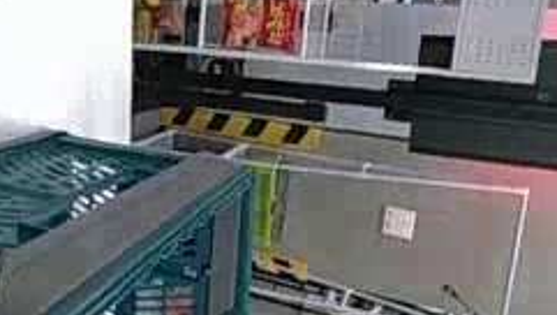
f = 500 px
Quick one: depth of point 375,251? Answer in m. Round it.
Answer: 2.3 meters
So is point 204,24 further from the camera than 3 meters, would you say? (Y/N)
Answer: N
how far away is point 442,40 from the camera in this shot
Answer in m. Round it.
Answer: 1.5 meters
